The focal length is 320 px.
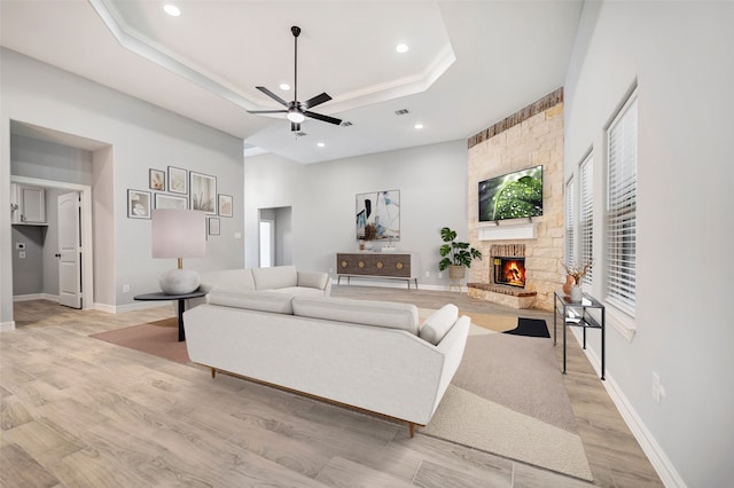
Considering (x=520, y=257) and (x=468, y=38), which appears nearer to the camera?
(x=468, y=38)

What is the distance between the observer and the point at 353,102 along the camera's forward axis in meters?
5.43

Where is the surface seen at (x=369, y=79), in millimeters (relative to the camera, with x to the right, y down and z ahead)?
(44, -2529, 4887)

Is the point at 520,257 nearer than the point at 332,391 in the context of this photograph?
No

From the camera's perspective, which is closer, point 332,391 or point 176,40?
point 332,391

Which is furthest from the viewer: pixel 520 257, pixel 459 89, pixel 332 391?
pixel 520 257

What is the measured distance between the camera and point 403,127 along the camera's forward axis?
6.36 m

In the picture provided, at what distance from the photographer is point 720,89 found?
3.50 feet

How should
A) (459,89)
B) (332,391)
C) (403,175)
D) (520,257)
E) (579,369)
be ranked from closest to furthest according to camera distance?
(332,391) < (579,369) < (459,89) < (520,257) < (403,175)

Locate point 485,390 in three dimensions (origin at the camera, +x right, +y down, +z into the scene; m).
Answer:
(0.85, 1.05, 2.27)

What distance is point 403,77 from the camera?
4.84 meters

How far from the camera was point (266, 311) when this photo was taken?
82.2 inches

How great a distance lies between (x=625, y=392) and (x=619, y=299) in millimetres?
692

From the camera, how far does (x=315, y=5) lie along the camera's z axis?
3324 mm

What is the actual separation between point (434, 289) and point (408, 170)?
2.93m

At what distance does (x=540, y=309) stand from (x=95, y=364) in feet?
18.4

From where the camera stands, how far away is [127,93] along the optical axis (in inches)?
192

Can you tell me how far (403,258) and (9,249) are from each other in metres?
6.17

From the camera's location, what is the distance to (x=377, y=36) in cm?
383

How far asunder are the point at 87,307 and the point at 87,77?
3484 millimetres

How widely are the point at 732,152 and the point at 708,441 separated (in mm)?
992

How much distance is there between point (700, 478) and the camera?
115 cm

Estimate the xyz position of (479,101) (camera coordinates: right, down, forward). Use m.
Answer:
(1.83, -2.32, 5.16)
